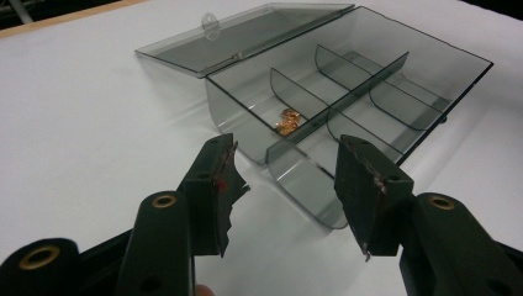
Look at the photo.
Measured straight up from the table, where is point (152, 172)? Roughly 0.0 centimeters.
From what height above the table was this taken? Roughly 15.3 centimeters.
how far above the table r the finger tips Roughly 6.1 centimeters.
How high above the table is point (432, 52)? Roughly 3.6 centimeters.
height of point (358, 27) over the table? Roughly 2.7 centimeters.
